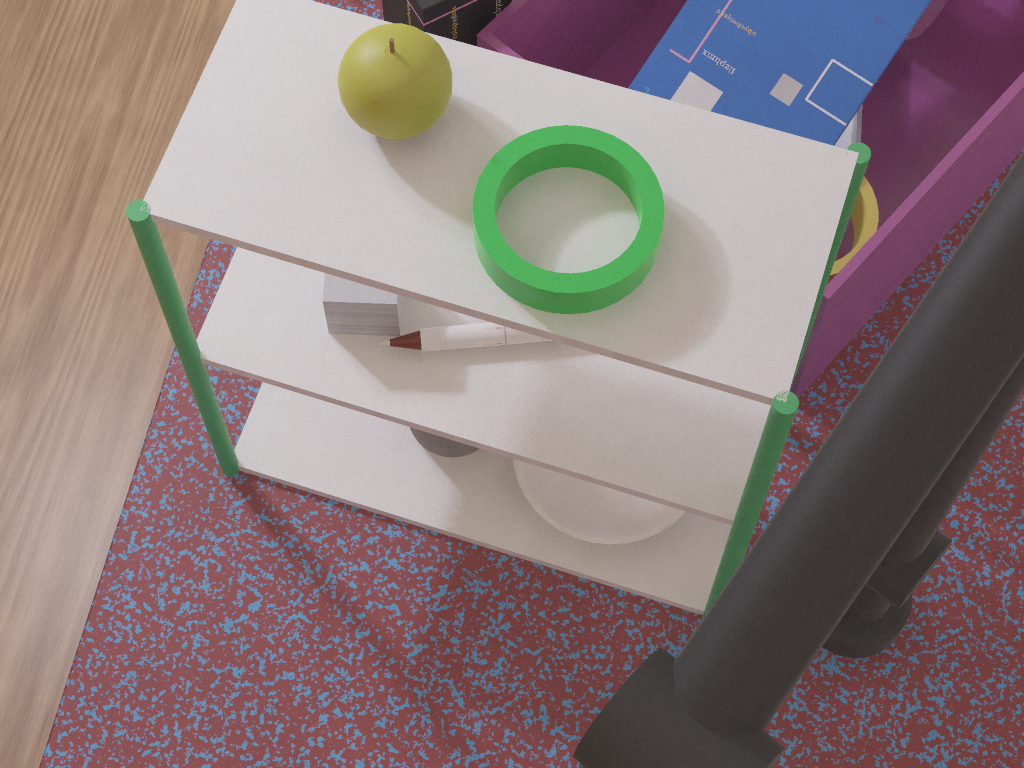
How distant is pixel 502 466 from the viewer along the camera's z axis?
132.4cm

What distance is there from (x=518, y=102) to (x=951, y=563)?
49.5 centimetres

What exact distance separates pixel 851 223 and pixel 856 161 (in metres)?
0.407

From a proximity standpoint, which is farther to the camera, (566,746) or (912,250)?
(912,250)

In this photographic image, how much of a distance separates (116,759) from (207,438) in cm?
23.3

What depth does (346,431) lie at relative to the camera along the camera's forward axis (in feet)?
4.379

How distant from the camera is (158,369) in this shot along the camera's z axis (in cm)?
206.1

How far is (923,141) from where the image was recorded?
56.70 inches

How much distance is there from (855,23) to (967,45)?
199mm

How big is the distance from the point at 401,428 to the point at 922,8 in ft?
1.530

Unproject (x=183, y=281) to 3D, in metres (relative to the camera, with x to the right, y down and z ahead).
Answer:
(-0.366, -0.114, 2.105)

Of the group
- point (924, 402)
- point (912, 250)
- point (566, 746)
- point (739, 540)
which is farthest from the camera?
point (912, 250)

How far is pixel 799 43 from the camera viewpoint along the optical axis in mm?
1317

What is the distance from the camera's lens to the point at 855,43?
1314 millimetres

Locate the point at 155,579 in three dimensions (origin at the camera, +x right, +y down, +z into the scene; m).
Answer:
(-0.245, 0.134, 1.299)

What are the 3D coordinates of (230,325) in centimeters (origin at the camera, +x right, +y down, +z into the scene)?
(-17.4, -3.6, 116.8)

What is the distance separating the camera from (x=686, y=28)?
52.08 inches

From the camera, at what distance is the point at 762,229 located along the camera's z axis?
39.09 inches

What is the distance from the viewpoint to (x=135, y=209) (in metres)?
0.996

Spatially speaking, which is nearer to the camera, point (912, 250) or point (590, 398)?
point (590, 398)

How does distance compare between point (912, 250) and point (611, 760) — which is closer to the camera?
point (611, 760)

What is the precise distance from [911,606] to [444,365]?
361mm

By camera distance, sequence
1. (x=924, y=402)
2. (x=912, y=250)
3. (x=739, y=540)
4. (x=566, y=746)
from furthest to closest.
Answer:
(x=912, y=250), (x=566, y=746), (x=739, y=540), (x=924, y=402)
